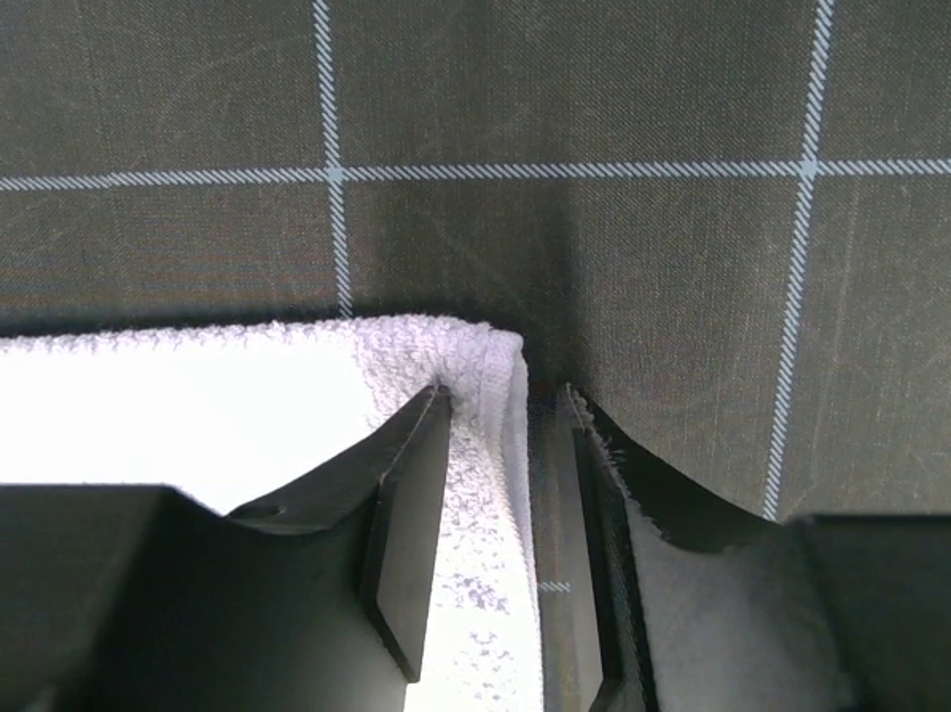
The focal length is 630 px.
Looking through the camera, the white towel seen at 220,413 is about 15.5 cm away.
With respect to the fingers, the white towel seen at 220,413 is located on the left.
